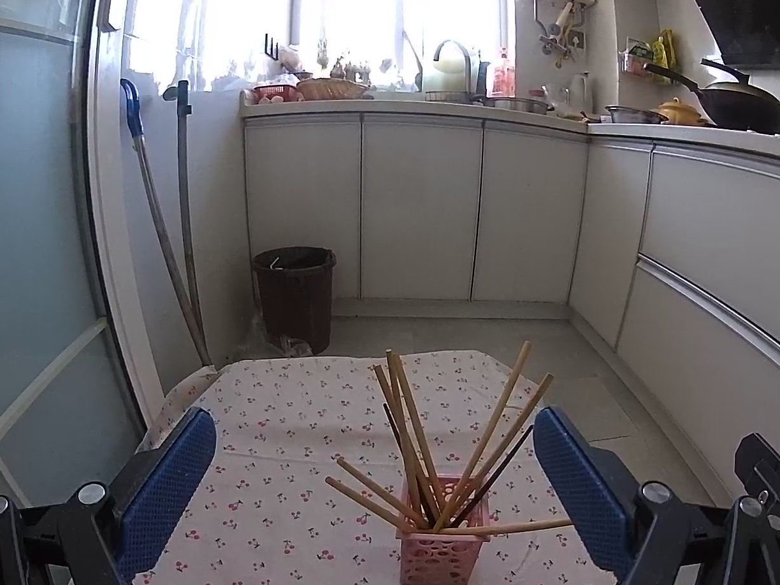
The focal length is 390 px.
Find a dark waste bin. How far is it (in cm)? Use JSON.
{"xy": [293, 278], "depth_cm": 108.1}
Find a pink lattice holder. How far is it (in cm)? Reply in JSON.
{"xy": [434, 560], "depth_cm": 28.9}
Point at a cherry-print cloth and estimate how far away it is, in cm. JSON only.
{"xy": [275, 577], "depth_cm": 31.3}
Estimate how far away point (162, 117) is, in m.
0.681
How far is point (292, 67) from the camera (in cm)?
153.8
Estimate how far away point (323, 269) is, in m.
1.117
